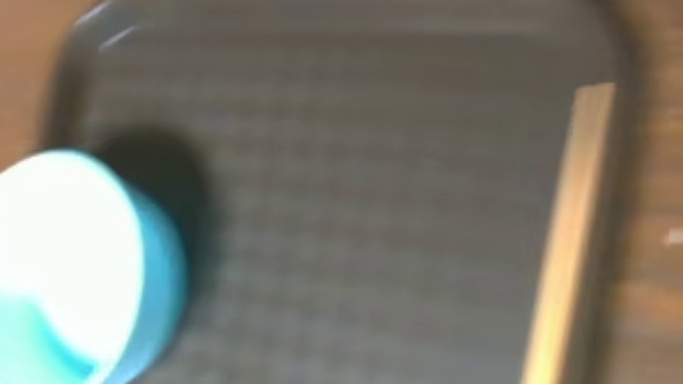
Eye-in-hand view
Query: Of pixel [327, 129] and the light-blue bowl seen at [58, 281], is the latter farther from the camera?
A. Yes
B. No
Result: A
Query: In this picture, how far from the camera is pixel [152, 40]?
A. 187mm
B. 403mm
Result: B
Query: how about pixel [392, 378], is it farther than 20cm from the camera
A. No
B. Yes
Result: B
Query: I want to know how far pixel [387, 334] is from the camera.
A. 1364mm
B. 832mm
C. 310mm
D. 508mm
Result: C
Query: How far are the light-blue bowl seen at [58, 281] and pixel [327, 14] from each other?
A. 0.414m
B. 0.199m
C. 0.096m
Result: B
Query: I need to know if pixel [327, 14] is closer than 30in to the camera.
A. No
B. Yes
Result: B
